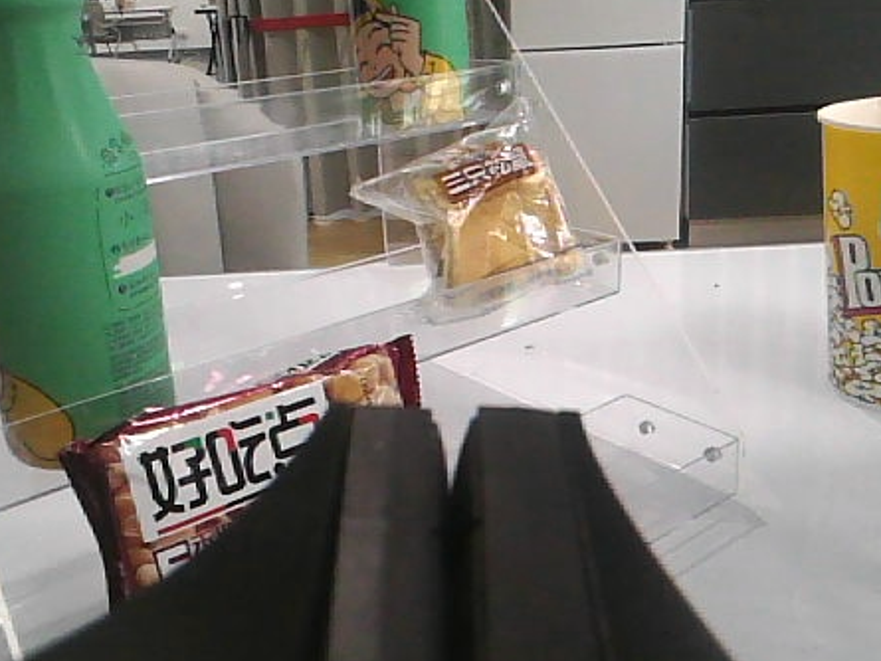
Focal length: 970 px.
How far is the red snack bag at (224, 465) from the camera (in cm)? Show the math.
Real span ≈ 13.7 cm
Edges: (92, 525), (416, 380)
Span in pixels = sqrt((416 - 92)^2 + (525 - 380)^2) = 355 px
Distance from the camera = focal length * real span / span in pixels = 970 * 13.7 / 355 = 37.4 cm
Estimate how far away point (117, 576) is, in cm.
33.4
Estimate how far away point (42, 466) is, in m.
0.365
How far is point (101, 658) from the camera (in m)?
0.069
